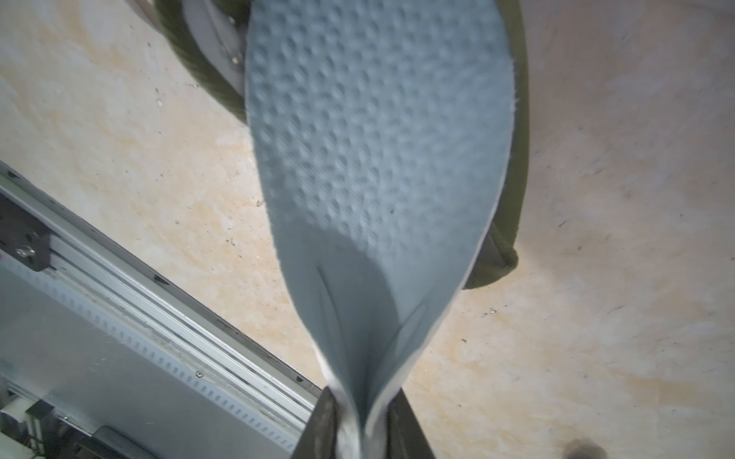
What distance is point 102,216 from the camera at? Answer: 0.252 metres.
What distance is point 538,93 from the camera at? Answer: 0.135 metres.
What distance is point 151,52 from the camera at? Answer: 0.170 metres.
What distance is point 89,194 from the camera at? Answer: 0.242 metres.
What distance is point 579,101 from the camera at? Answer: 0.133 metres.
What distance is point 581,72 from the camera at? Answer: 0.127 metres.
